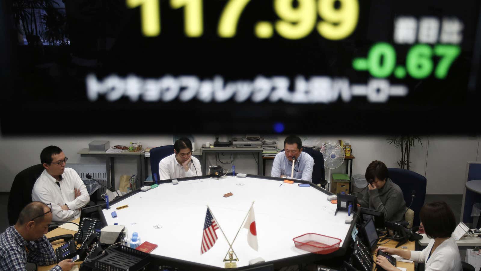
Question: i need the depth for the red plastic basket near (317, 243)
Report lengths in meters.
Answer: ~3.478 meters.

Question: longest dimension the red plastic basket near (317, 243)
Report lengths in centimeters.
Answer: ~35.0 centimeters.

